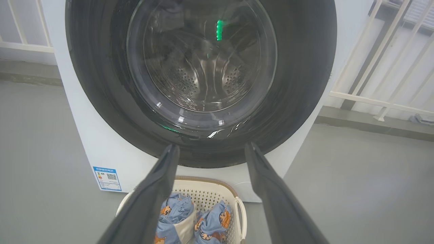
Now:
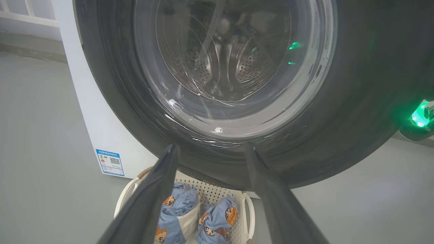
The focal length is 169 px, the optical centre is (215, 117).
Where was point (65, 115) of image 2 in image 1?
[61, 136]
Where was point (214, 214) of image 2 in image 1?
[208, 219]
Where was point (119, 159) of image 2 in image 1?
[115, 175]
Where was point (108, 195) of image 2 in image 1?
[107, 210]
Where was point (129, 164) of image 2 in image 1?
[125, 179]
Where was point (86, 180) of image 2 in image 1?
[84, 198]
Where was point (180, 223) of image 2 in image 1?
[177, 230]
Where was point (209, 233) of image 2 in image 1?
[205, 237]
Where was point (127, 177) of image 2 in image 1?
[124, 191]
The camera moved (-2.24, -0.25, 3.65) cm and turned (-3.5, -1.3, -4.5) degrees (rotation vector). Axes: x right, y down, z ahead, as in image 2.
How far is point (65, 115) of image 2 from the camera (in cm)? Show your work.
Match in image 1: (61, 136)
Lens distortion: too large to triangulate
Depth ≈ 70.2 cm
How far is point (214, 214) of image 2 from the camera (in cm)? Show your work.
Match in image 1: (208, 219)
Lens distortion: small
With the camera's turn undone = (208, 219) rotated by (3.5, 1.3, 4.5) degrees = (205, 205)
Parallax in x = 205 − 214 = -9 px, too small to triangulate
Depth ≈ 38.7 cm
